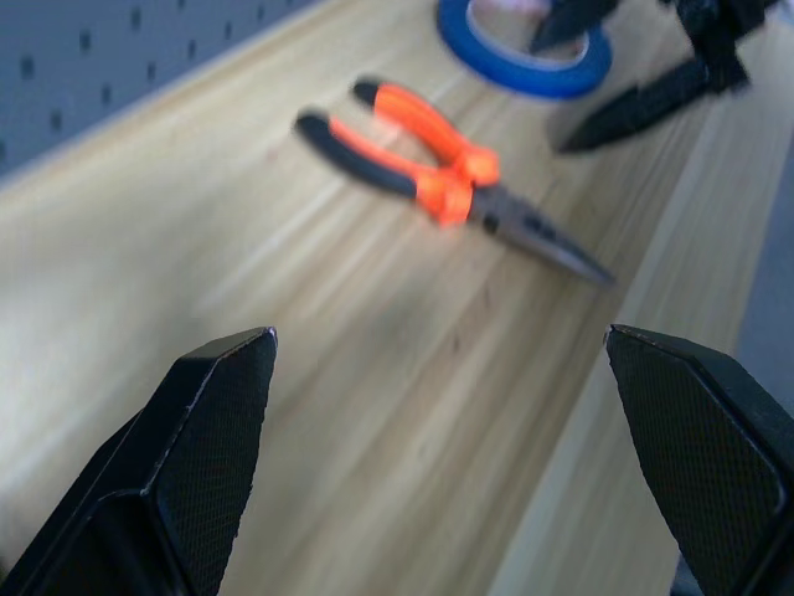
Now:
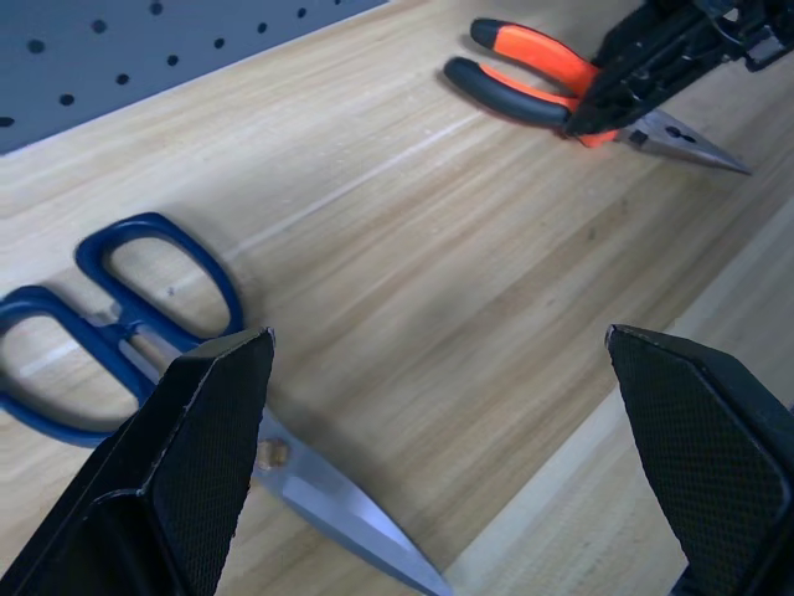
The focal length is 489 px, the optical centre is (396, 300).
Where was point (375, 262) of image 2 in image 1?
hidden
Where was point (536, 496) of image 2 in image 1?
out of view
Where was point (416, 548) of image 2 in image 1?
out of view
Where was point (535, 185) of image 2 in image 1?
[383, 295]
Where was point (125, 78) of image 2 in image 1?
out of view
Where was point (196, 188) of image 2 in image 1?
out of view
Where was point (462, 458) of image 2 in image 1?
out of view
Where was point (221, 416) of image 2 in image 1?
on the gripper
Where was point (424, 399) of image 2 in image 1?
out of view
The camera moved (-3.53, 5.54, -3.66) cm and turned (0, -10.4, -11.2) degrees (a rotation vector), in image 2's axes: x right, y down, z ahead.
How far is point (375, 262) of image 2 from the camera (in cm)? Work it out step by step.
Match in image 1: hidden, so can't triangulate
Estimated depth ≈ 20.0 cm
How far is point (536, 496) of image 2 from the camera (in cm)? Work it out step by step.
Match in image 1: out of view, so can't triangulate
Estimated depth ≈ 16.5 cm
